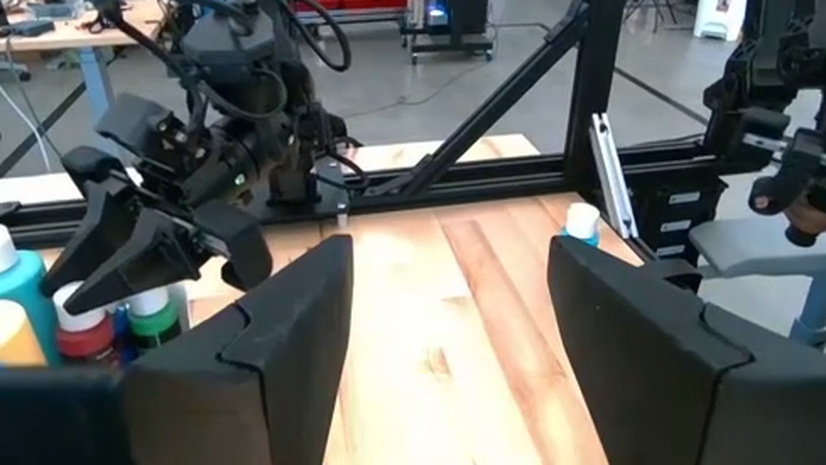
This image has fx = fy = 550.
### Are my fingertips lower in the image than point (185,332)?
No.

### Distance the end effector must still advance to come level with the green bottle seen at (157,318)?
23.4 cm.

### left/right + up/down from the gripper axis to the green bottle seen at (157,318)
You'd move 18.9 cm to the left and 17.9 cm down.

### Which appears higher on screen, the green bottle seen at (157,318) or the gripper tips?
In the image, the gripper tips appear higher than the green bottle seen at (157,318).

